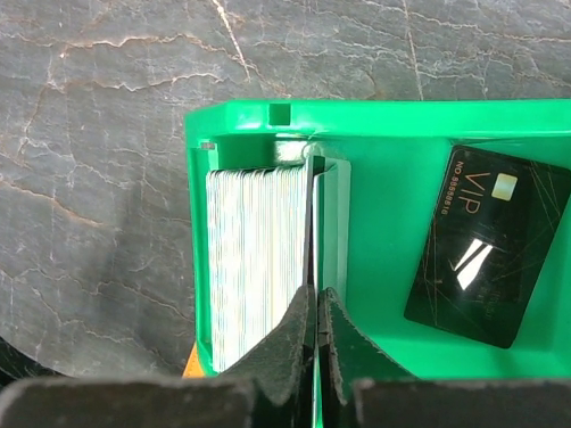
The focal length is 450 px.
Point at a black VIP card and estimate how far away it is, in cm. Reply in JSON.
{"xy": [499, 208], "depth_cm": 19.2}
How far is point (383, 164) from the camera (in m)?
0.204
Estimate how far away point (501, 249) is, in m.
0.195
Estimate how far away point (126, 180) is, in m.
0.238
